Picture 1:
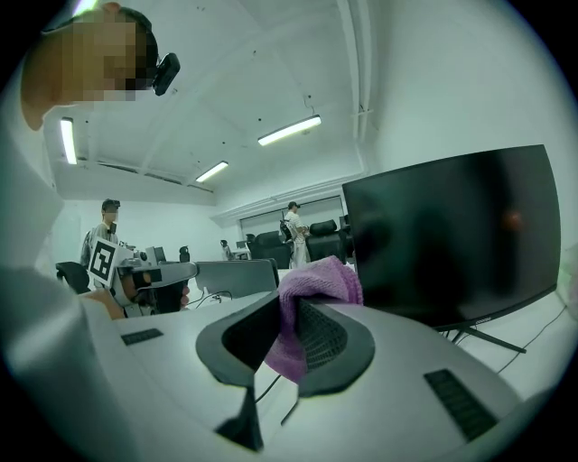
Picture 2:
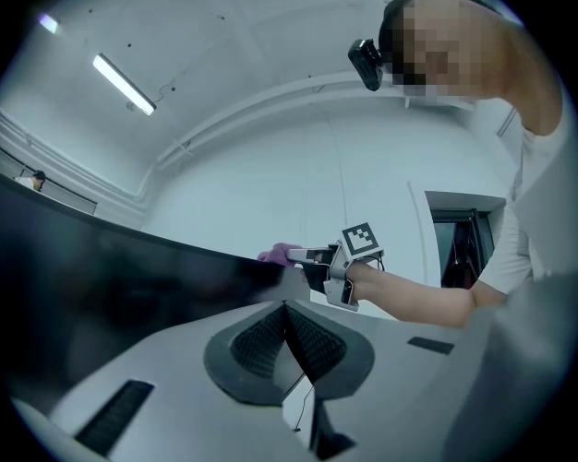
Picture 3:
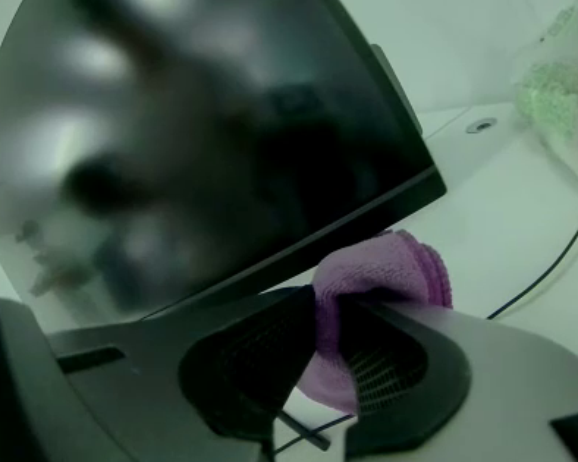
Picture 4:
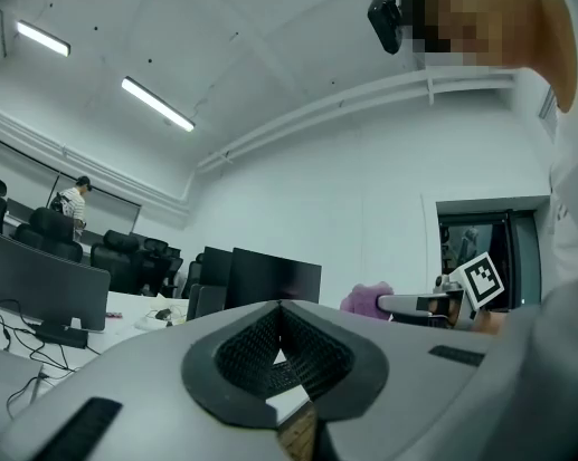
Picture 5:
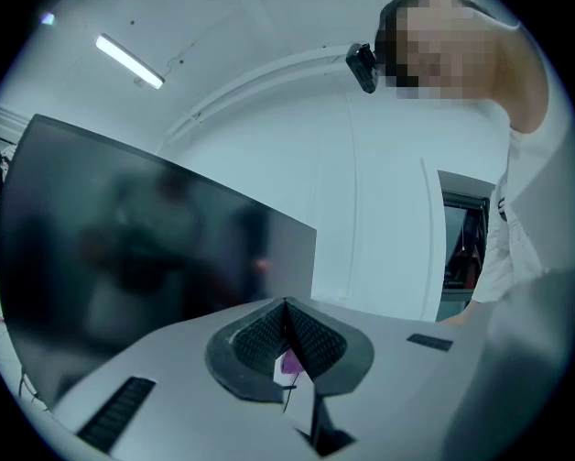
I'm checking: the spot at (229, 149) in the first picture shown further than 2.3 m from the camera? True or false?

true

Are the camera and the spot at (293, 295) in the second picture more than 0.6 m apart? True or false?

false

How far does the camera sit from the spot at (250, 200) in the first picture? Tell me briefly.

4.41 m.

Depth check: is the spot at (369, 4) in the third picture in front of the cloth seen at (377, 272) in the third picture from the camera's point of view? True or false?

false

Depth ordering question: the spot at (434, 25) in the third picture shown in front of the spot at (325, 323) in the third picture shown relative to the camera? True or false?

false

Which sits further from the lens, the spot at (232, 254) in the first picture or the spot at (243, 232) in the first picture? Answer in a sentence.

The spot at (243, 232) in the first picture, it's more distant.

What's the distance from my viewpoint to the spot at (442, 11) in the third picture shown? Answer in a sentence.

It's about 0.30 m away.

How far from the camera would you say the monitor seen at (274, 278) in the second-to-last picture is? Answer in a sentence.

Its depth is about 0.78 m.

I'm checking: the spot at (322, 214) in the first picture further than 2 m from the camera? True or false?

true

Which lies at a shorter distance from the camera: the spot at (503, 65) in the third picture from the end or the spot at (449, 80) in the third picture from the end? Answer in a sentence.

The spot at (503, 65) in the third picture from the end is the nearer one.

